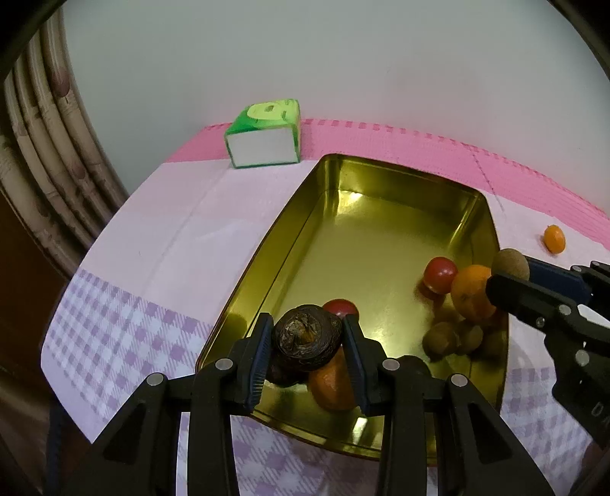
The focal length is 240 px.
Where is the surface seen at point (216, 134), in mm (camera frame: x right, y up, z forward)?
(-186, 254, 410)

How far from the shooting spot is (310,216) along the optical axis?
0.23 m

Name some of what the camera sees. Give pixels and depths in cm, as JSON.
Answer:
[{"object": "green box", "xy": [265, 134], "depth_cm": 27.0}, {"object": "gold tin", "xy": [381, 237], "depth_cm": 21.6}, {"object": "tabletop", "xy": [153, 244], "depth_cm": 23.5}]

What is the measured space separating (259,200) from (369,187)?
125 millimetres

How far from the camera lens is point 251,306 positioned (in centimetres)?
16.3

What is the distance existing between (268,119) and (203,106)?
28.4cm

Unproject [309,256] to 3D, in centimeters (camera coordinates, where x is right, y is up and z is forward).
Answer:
(0.2, 0.2, 20.8)

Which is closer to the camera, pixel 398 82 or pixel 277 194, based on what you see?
pixel 277 194

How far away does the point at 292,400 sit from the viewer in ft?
0.45

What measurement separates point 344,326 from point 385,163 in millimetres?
178

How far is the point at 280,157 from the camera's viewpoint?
299 millimetres

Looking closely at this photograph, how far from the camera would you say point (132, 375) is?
145mm

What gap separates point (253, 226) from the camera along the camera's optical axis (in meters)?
0.24

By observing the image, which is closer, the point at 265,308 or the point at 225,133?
the point at 265,308

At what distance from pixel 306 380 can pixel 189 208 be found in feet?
0.79

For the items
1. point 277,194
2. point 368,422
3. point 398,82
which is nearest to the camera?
point 368,422

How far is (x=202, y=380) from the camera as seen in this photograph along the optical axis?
66 mm

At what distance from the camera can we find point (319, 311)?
0.11 metres
